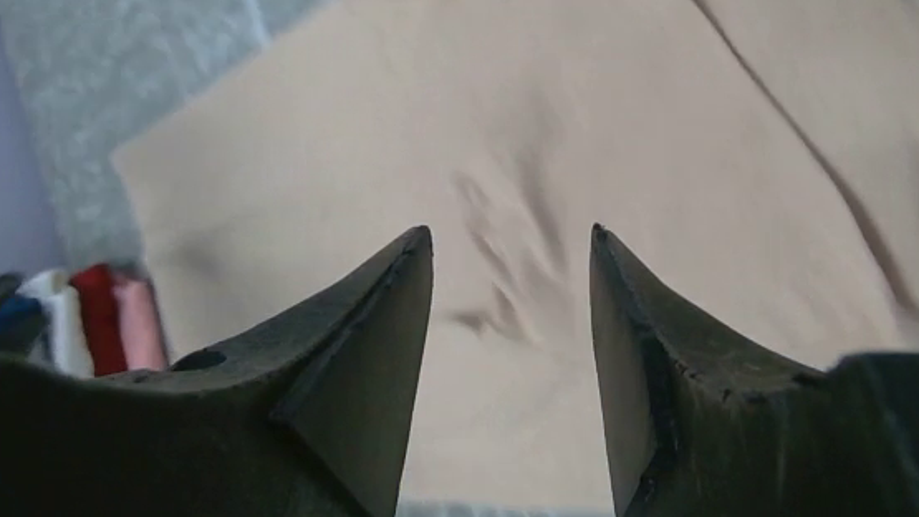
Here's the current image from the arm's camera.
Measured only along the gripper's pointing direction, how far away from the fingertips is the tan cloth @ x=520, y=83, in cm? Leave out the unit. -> 16.9
